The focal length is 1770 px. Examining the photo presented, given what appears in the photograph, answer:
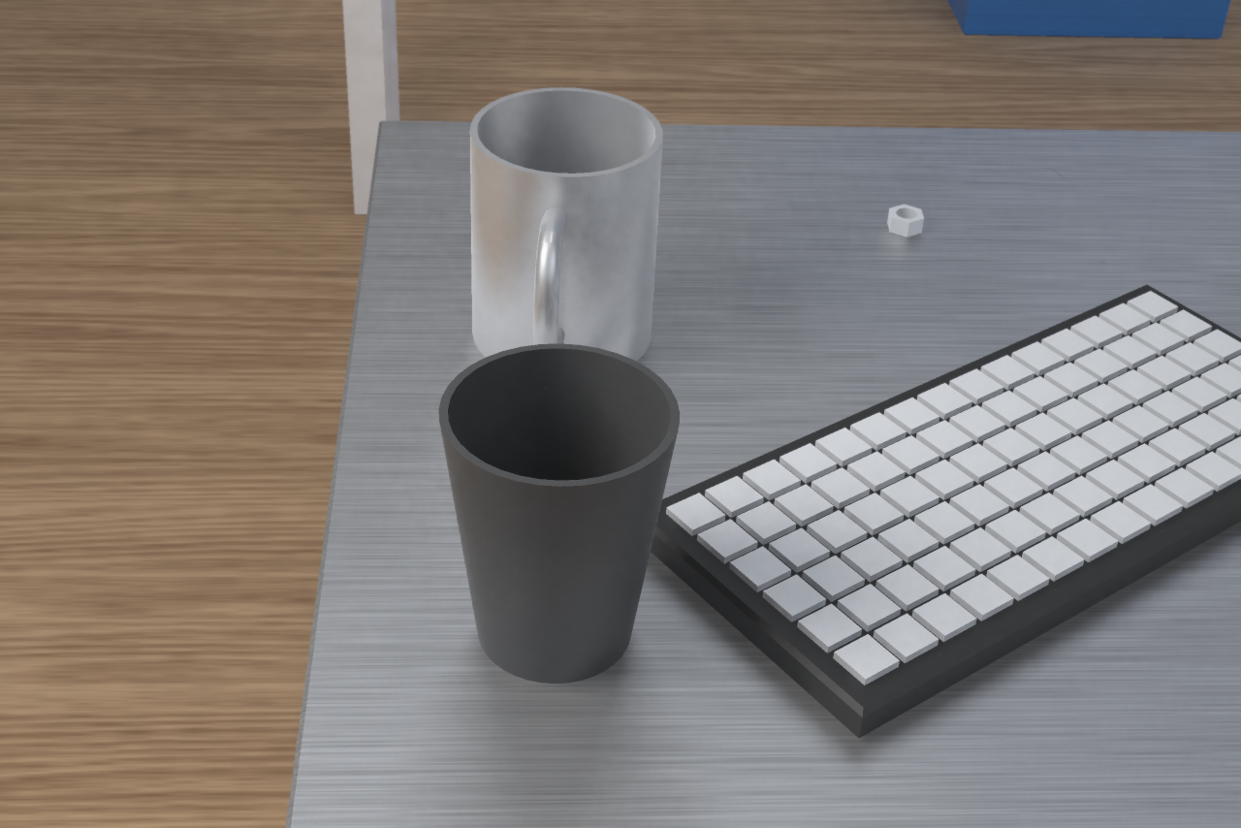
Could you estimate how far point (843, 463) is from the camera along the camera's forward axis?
704 millimetres

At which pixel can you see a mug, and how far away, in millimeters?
(564, 221), 710 millimeters

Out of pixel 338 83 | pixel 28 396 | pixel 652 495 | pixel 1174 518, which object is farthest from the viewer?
pixel 338 83

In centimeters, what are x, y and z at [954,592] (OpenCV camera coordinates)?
(12.1, 6.5, 64.2)

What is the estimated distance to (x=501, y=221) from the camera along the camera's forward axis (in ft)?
2.398

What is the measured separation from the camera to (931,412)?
732mm

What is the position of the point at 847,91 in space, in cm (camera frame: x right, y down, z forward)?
(31.7, -45.0, 247.3)

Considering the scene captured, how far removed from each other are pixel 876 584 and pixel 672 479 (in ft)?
0.351

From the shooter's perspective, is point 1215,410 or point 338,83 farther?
point 338,83

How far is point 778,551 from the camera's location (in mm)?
657

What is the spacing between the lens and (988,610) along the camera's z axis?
63.5 centimetres

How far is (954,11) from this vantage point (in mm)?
2691

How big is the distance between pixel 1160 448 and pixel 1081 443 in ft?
0.104

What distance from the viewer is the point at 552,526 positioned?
56.6cm

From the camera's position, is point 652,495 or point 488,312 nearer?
point 652,495

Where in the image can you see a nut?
(906, 220)

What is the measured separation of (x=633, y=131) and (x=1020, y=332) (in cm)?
20.3

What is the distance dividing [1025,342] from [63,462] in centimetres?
120.2

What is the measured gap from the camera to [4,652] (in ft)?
4.999
